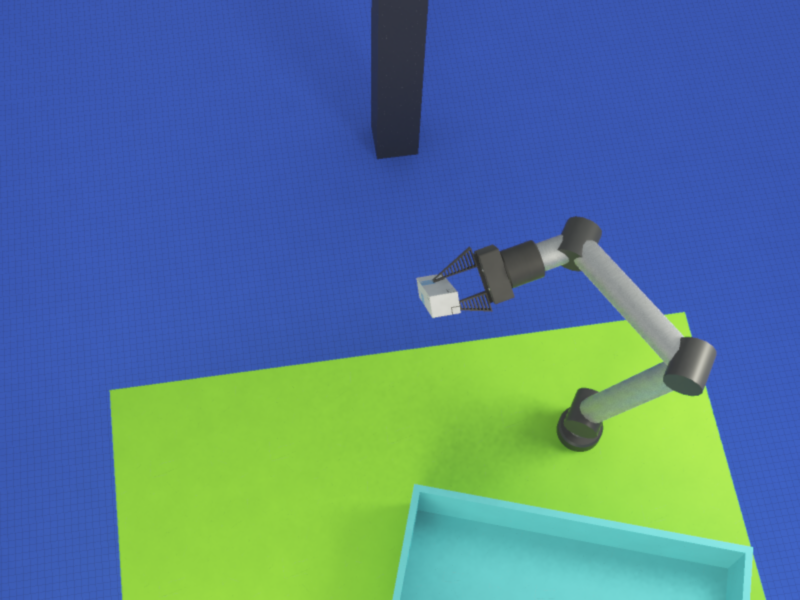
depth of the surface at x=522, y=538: 225 centimeters.
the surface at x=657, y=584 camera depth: 222 centimeters.
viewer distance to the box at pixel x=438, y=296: 200 centimeters.
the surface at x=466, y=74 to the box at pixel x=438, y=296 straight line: 167 centimeters.
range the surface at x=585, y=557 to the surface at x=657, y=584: 14 centimeters.
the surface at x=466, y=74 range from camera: 353 centimeters.
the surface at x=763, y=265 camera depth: 329 centimeters.
